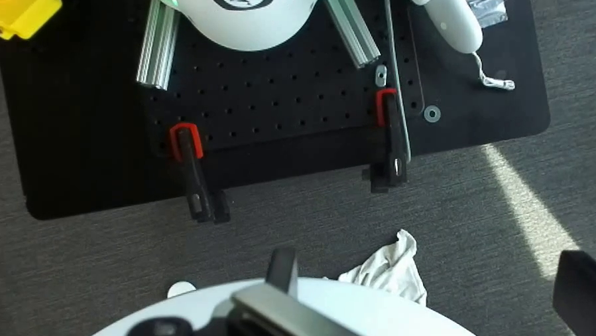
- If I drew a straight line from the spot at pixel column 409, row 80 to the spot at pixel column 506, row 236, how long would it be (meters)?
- 1.07 meters
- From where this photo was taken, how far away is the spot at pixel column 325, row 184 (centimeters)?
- 143 centimeters
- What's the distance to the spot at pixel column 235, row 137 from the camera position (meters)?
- 0.53 meters
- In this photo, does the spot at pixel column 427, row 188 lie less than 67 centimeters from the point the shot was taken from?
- no
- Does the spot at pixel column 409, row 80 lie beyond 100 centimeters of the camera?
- no
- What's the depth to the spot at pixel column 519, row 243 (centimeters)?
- 143 centimeters
